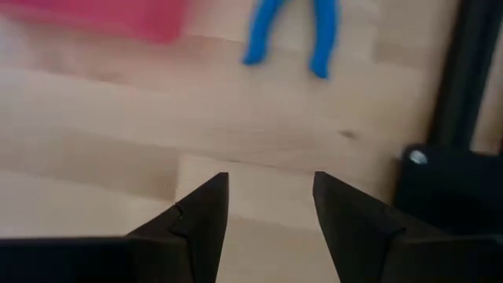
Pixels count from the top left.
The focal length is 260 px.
fingertip approach offset of the blue-handled pliers:
12 centimetres.
